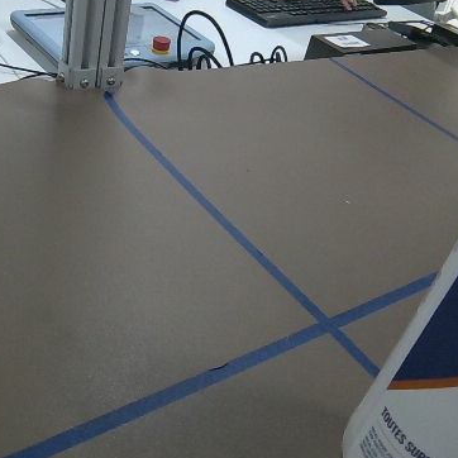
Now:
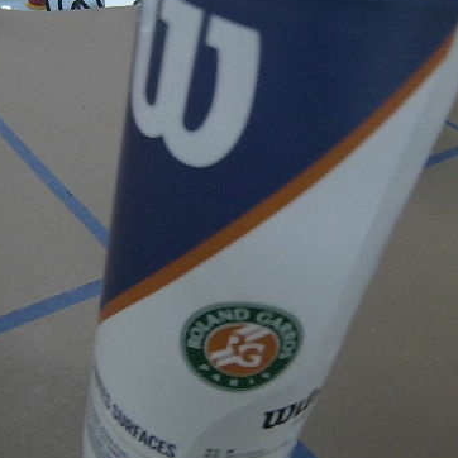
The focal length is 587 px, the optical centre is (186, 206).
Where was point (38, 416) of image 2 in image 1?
[291, 437]
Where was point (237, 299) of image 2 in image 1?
out of view
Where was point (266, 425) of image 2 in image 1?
out of view
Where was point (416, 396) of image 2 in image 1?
out of view
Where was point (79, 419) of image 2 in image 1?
[318, 441]
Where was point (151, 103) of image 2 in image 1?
out of view
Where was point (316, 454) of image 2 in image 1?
out of view
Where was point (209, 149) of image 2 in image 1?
out of view
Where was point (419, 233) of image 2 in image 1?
out of view
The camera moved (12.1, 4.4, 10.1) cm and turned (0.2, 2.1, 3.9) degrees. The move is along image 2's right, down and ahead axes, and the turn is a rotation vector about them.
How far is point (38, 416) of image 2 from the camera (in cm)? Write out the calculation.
Match in image 1: (291, 437)
Lens distortion: small
Without the rotation = (291, 437) rotated by (-0.2, -2.1, -3.9) degrees = (284, 431)
Disparity in x = 284 − 38 = 246 px
Pixels from centre = 284 − 186 = 98 px
Depth = (focal length × move right − pixels from centre × move ahead) ÷ disparity = (587 × 12.1 − 98 × 10.1) ÷ 246 = (7102.7 − 989.8) ÷ 246 = 6112.9 ÷ 246 = 24.8 cm
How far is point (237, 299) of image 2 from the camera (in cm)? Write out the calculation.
Match in image 1: out of view, so can't triangulate
Estimated depth ≈ 13.1 cm
